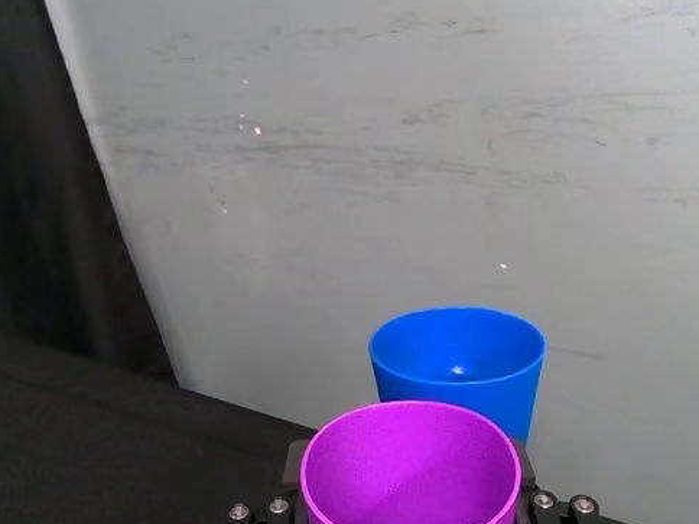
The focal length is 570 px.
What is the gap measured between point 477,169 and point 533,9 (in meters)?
0.157

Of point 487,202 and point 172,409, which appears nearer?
point 172,409

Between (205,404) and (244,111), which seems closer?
(205,404)

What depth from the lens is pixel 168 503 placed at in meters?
0.387

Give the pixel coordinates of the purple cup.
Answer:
(409, 492)

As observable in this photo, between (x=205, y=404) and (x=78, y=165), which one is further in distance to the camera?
(x=78, y=165)

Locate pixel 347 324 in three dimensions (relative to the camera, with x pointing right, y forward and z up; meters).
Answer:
(-0.003, 0.772, -0.084)

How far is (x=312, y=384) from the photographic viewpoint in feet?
2.814

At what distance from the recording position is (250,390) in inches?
37.38

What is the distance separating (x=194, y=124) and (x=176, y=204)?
14.0 centimetres

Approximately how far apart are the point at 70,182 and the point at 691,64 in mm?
772

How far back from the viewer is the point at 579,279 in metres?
0.570

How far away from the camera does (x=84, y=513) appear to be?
38.7cm

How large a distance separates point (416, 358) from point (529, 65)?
40.8 centimetres

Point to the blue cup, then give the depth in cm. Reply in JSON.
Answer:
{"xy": [459, 355], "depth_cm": 21.1}

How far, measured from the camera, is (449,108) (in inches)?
22.78

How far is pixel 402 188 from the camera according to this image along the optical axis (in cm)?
64.5

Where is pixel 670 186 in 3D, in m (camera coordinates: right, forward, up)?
(0.283, 0.493, 0.066)

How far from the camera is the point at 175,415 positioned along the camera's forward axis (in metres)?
0.483
